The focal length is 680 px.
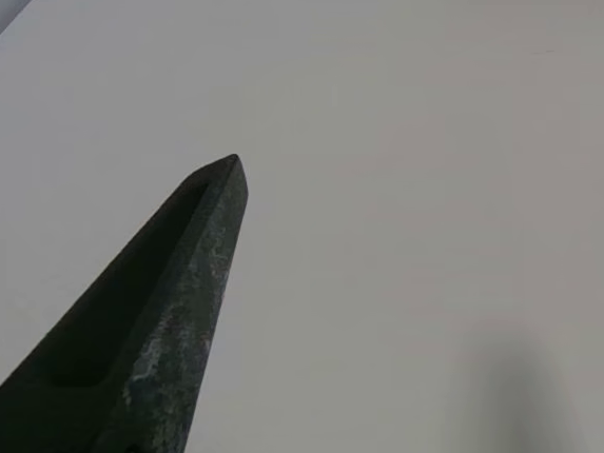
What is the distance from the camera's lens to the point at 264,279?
0.234 m

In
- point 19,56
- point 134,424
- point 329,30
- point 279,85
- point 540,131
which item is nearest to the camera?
point 134,424

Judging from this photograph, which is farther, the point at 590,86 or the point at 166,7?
the point at 166,7

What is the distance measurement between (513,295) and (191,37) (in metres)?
0.224

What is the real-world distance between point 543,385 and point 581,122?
121 mm

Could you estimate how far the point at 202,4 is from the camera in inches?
14.87

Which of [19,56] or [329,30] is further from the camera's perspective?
[19,56]

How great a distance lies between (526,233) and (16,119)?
0.231 m

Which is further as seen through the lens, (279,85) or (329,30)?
(329,30)

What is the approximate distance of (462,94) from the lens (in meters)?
0.284

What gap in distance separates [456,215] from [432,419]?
3.08 inches

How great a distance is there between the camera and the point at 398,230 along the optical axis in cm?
23.7

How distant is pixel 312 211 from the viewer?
252 mm

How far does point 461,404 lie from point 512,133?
0.120 metres

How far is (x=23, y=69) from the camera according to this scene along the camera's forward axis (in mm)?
359

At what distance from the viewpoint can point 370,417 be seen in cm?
19.1

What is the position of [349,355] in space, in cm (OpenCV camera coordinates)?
(1.5, 3.9, 20.6)

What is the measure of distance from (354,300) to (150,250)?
0.125m

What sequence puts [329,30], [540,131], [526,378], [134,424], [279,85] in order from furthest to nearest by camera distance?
[329,30] → [279,85] → [540,131] → [526,378] → [134,424]

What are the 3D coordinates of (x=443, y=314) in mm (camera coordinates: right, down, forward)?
(44, 28, 209)

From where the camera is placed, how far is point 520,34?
1.013 feet

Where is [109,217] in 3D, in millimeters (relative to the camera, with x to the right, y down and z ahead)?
(-69, -4, 271)

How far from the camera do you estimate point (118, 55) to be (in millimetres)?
353
